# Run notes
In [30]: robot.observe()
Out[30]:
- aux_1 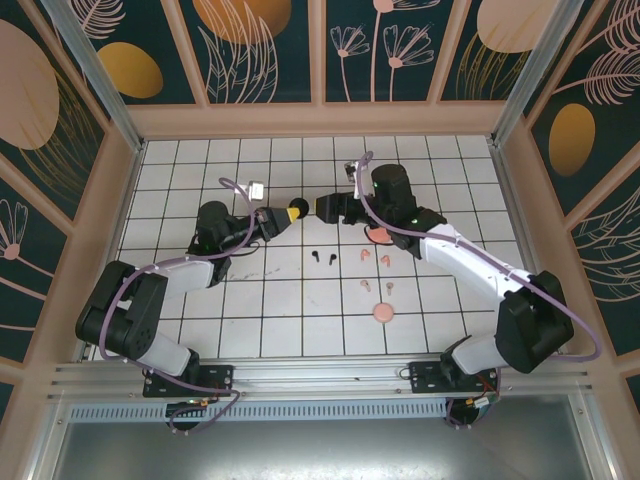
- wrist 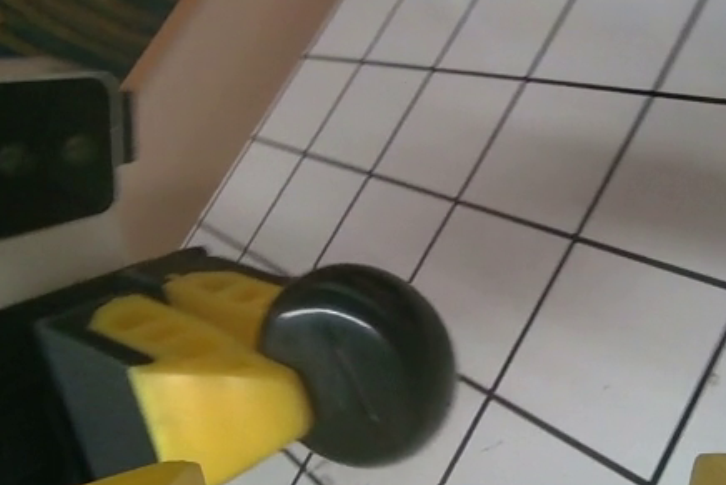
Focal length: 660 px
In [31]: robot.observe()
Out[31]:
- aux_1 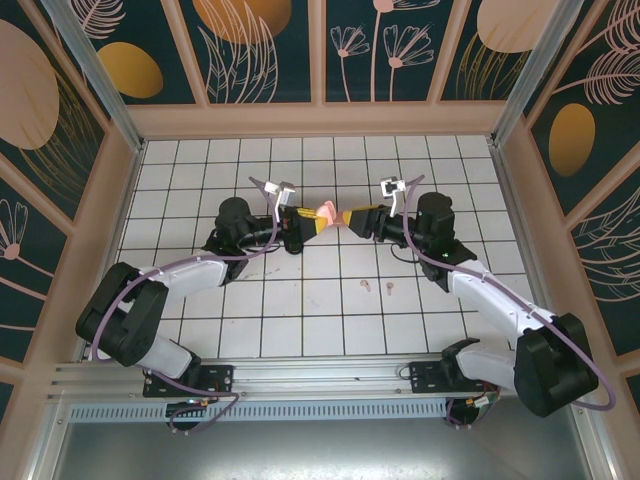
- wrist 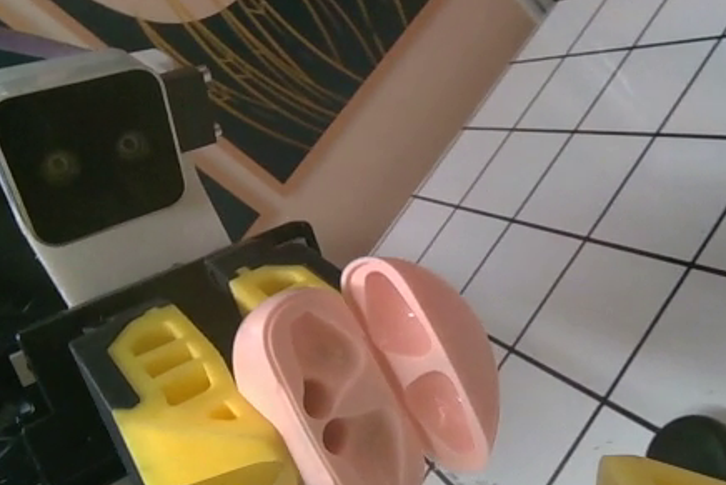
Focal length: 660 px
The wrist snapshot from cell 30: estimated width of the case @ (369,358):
3.4 centimetres
